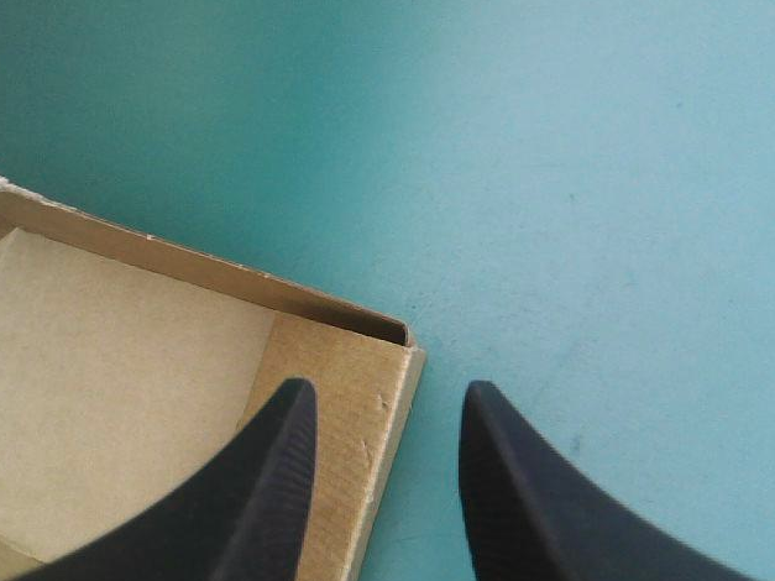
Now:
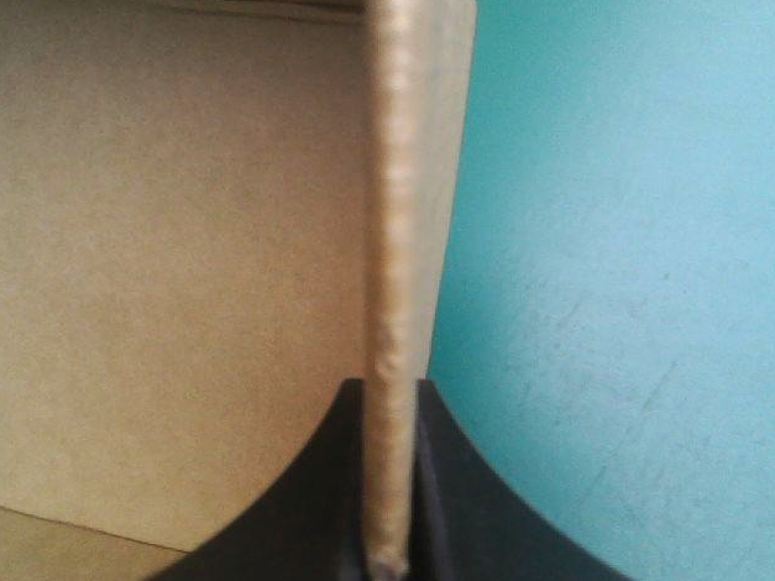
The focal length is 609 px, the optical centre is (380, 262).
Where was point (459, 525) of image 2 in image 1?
on the gripper
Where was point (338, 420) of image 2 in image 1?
on the gripper
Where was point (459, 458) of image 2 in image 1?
on the gripper
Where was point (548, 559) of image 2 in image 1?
on the gripper
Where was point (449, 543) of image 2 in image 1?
on the gripper
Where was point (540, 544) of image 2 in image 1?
on the gripper
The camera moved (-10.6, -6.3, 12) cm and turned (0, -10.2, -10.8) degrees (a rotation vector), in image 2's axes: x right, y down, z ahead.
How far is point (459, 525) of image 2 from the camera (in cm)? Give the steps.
Match in image 1: it moves with the camera, so can't triangulate
Estimated depth ≈ 7.2 cm
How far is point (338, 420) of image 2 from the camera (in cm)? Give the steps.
Match in image 1: it moves with the camera, so can't triangulate
Estimated depth ≈ 9.9 cm
